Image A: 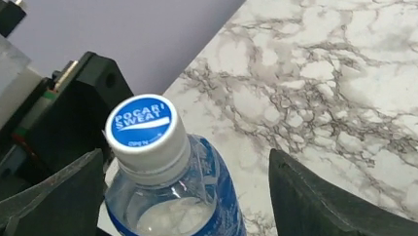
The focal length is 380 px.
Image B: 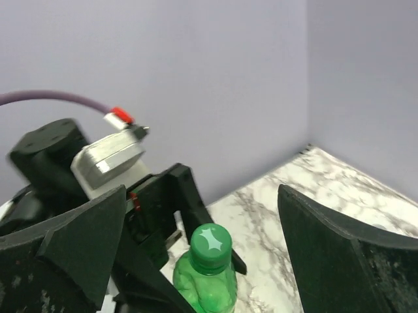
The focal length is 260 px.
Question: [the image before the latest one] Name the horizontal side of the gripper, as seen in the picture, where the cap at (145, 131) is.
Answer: left

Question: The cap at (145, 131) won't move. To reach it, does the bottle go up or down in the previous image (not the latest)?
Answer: up

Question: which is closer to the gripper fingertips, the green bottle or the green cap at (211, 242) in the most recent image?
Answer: the green cap

